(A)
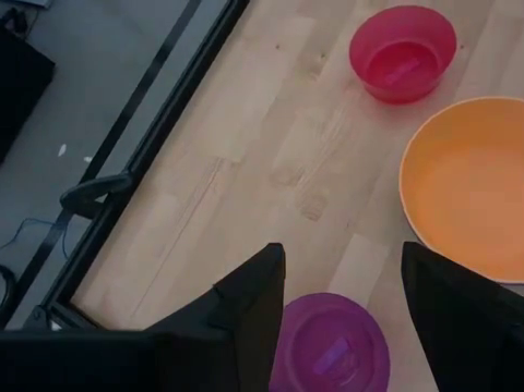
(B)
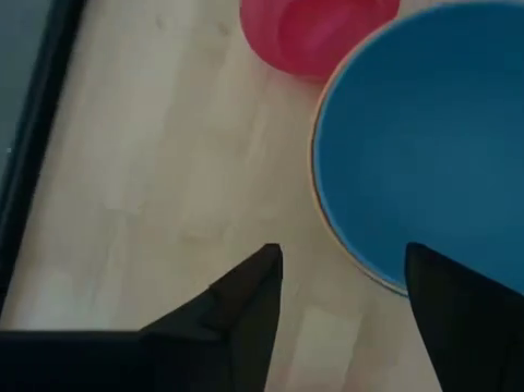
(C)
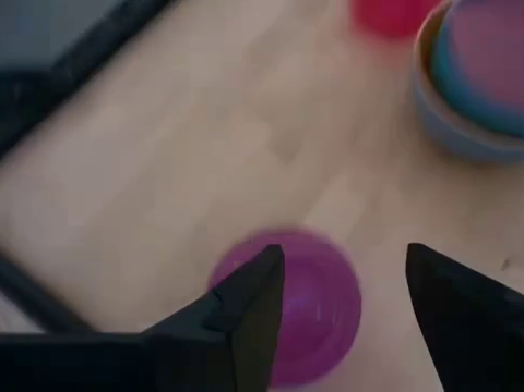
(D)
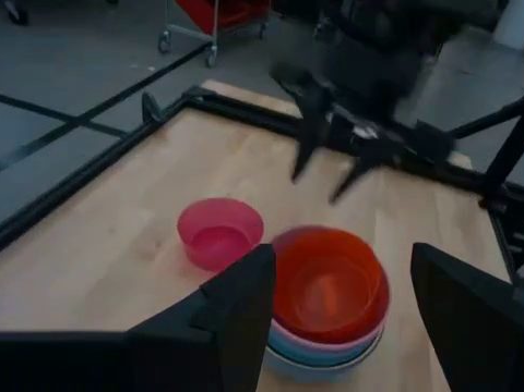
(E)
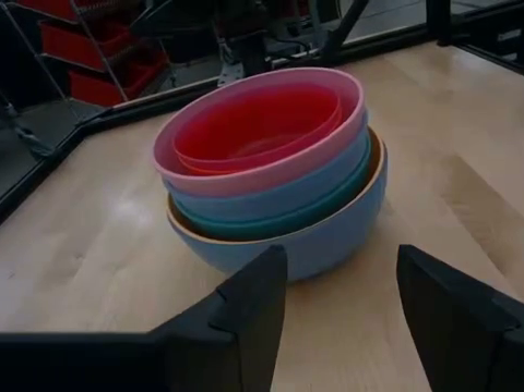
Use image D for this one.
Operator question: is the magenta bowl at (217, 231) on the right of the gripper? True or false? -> False
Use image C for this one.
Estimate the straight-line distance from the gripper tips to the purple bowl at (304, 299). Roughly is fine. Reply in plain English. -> 21 centimeters in a straight line.
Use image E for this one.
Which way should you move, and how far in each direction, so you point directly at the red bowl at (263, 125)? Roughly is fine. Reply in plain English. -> Translate 6 centimeters left and 1 centimeter up.
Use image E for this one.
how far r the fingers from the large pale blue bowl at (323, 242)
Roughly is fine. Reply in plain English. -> Something like 10 centimeters.
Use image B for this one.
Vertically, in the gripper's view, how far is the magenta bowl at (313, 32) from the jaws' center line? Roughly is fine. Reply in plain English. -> Jog 9 centimeters up.
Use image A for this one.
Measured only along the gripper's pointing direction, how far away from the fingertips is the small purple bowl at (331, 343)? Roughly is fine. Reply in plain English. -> 19 centimeters.
